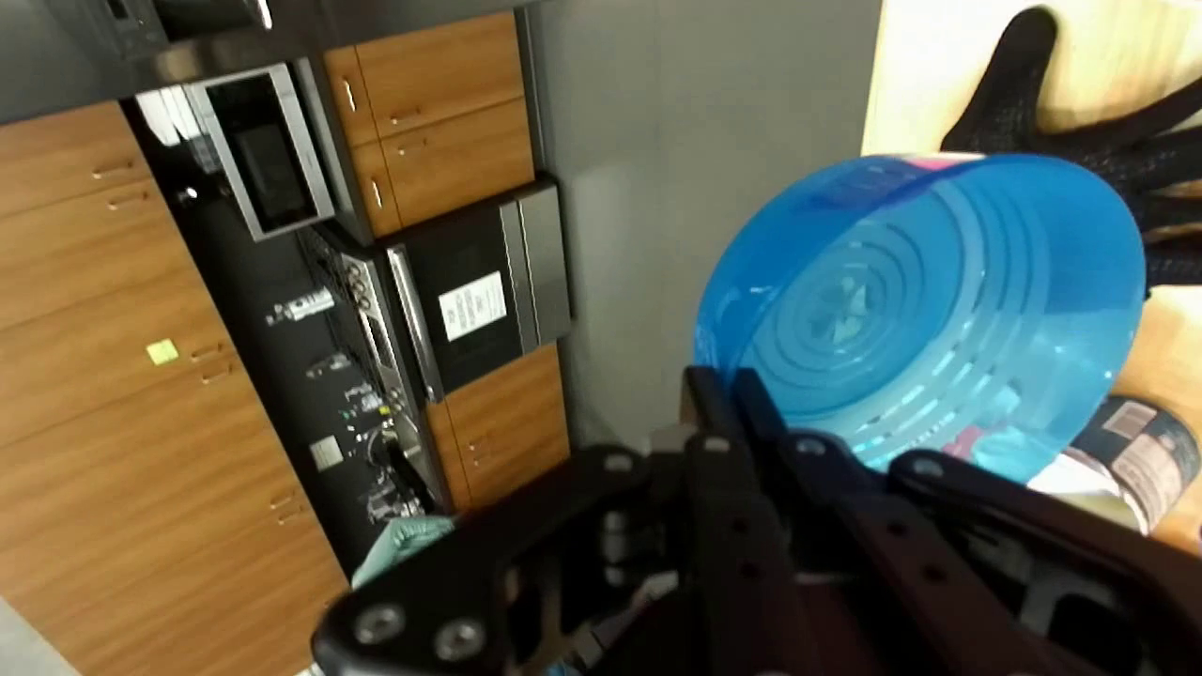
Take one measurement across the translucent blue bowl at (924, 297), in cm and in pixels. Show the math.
Physical span ≈ 12.0 cm
Opposite edges: (705, 290), (1135, 328)
Apparent span = √((1135 − 705)² + (328 − 290)²) = 432 px
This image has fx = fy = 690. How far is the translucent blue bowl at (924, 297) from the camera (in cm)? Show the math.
Distance = focal length × physical span / apparent span = 690 × 12.0 / 432 = 19.2 cm
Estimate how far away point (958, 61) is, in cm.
44.6
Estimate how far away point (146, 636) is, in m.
3.404
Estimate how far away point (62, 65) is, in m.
1.718
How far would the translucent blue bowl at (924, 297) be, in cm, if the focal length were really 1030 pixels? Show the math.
Distance = focal length × physical span / apparent span = 1030 × 12.0 / 432 = 28.6 cm
